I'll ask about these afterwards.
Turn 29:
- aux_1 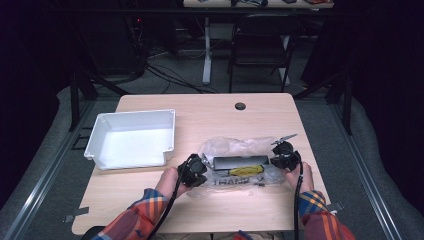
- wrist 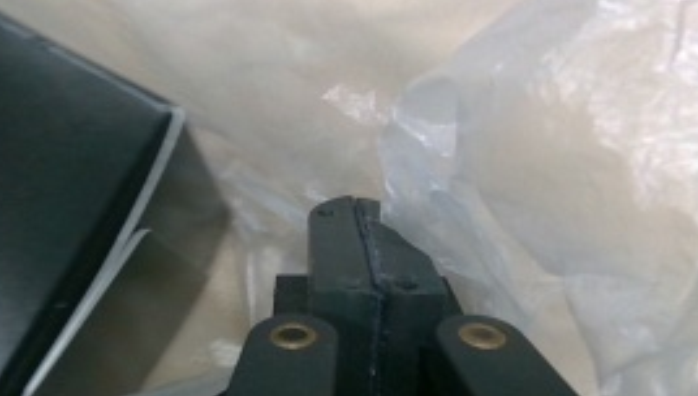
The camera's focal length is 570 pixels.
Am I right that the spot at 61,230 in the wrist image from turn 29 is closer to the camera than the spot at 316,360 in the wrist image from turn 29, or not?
no
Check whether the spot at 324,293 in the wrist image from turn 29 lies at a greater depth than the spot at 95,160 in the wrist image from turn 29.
no
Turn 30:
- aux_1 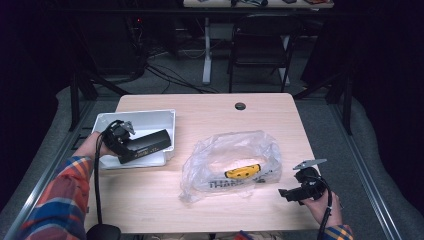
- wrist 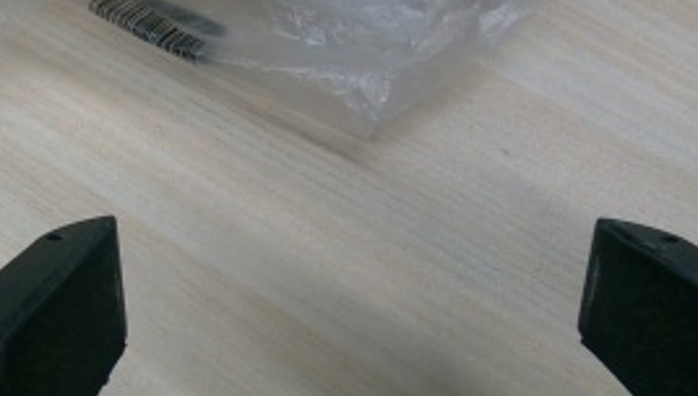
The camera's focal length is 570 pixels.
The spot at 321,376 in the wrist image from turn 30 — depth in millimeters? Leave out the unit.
134
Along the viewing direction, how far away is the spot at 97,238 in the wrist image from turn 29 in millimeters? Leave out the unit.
110
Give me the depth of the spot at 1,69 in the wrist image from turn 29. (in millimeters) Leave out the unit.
116
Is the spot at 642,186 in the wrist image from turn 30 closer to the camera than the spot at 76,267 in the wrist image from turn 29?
no
